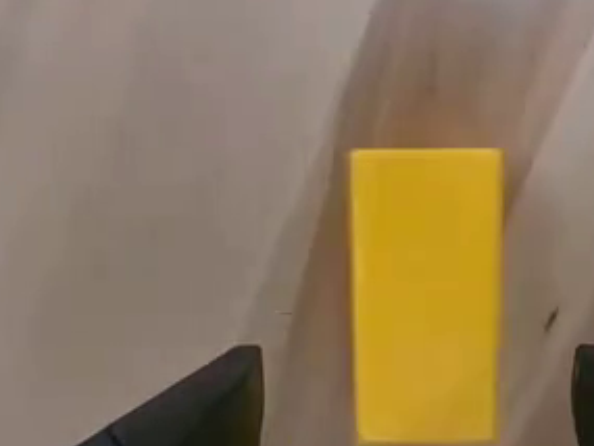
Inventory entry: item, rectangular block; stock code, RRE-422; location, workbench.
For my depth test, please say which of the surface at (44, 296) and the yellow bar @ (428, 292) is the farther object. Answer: the surface at (44, 296)
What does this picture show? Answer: A yellow rectangular block sits on a wooden surface, with the dark tips of a gripper at the lower edges of the view.
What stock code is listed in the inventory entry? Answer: The stock code listed is RRE-422.
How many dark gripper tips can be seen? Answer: Two gripper tips
